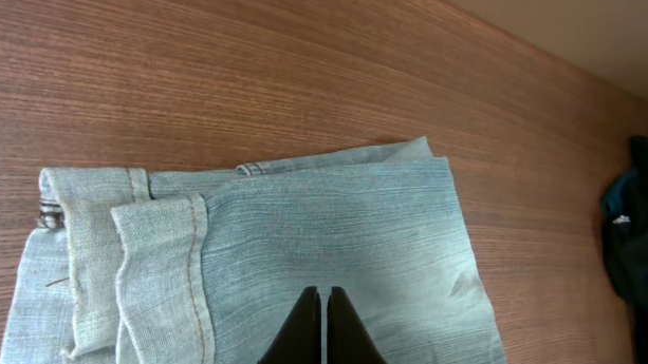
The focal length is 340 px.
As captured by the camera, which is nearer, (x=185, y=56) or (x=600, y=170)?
(x=185, y=56)

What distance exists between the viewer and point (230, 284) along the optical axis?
0.168 metres

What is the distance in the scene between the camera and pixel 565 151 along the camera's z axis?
428 mm

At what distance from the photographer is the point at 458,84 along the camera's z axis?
341mm

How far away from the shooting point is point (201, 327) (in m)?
0.157

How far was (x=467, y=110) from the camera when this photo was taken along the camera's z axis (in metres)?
0.343

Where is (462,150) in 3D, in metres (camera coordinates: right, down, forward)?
(0.134, -0.031, 0.329)

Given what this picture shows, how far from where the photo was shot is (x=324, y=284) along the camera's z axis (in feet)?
0.643

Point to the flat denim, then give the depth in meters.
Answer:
(337,217), 0.200 meters

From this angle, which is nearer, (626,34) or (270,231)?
(270,231)

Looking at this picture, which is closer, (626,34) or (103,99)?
(103,99)

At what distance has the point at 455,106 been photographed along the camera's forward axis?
333 millimetres

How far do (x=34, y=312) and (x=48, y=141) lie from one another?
84 millimetres

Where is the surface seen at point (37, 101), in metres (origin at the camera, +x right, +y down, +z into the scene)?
(-0.145, -0.041, 0.173)

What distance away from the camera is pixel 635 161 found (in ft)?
1.692

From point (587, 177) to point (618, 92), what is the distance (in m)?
0.210

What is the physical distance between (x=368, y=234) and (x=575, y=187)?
0.365 m

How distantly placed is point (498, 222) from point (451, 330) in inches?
6.00
